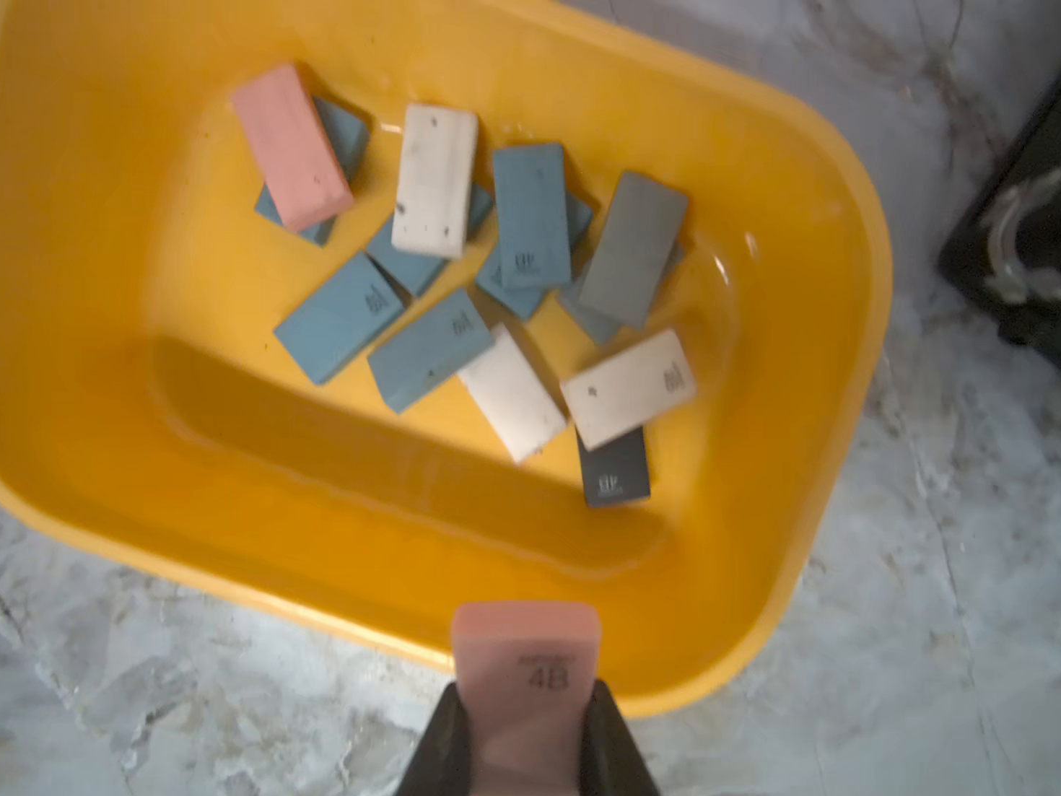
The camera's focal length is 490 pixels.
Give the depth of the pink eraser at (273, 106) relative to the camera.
163 mm.
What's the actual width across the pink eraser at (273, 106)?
25 mm.
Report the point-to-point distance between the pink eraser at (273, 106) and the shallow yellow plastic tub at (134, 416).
112 mm.
